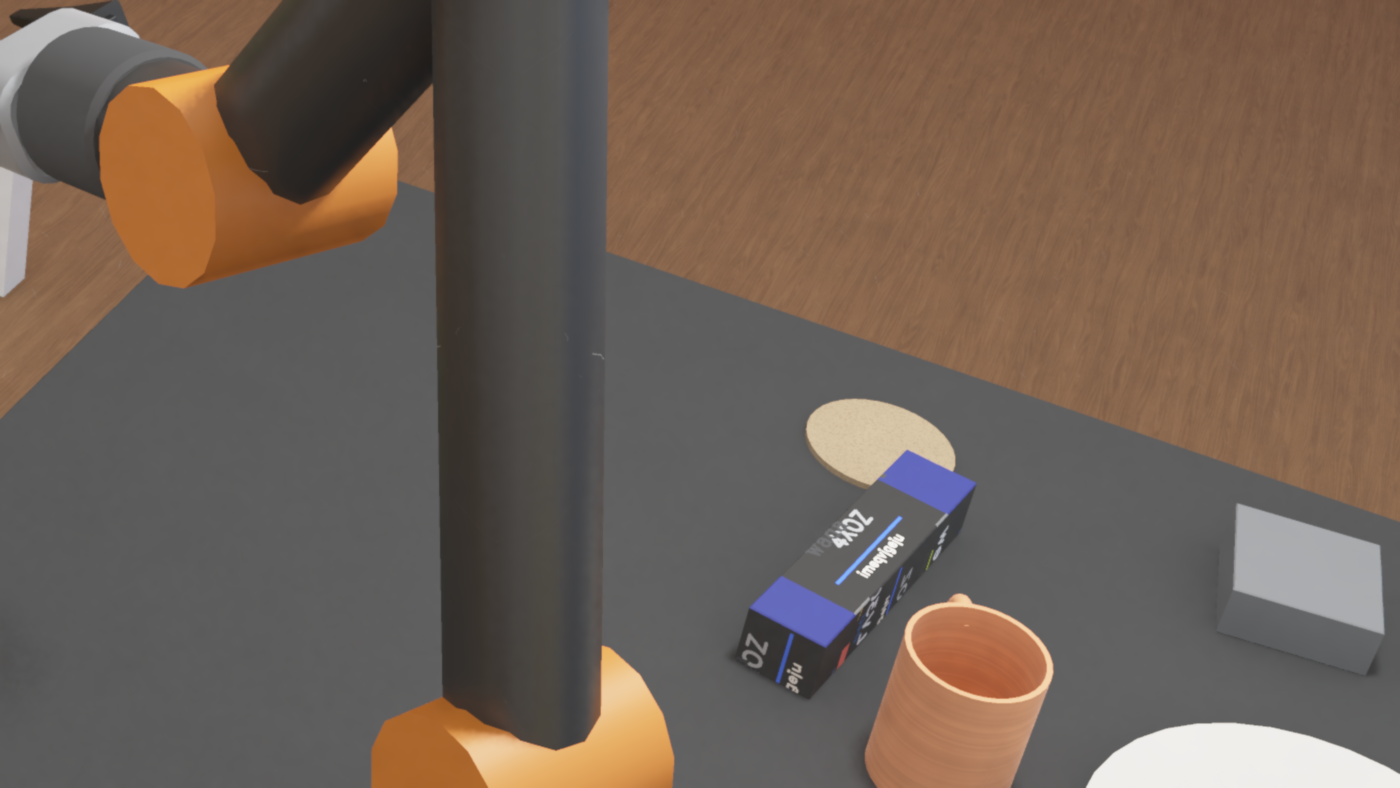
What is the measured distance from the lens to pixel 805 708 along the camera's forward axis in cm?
136.3

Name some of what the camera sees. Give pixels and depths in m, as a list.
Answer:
- coaster [871, 439]: 1.584 m
- mug [952, 721]: 1.277 m

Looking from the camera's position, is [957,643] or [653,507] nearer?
[957,643]

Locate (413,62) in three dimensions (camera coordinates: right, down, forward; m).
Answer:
(-0.111, -0.128, 0.996)

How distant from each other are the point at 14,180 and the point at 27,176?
185.4 centimetres

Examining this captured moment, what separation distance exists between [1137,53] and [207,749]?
3379 millimetres

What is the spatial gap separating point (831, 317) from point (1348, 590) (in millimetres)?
1960

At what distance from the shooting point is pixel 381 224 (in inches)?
44.48

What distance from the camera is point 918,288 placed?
11.676 ft

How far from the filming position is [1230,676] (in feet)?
4.817

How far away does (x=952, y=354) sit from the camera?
3432mm

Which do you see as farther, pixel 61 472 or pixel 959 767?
pixel 61 472

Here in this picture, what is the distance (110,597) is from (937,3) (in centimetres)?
323.4

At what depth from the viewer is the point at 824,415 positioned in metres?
1.595

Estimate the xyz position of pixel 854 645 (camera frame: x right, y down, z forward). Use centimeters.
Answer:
(8.5, 13.8, 140.8)

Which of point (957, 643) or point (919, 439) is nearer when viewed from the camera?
point (957, 643)

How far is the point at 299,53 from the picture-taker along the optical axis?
101.0cm

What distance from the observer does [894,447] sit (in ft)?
5.190
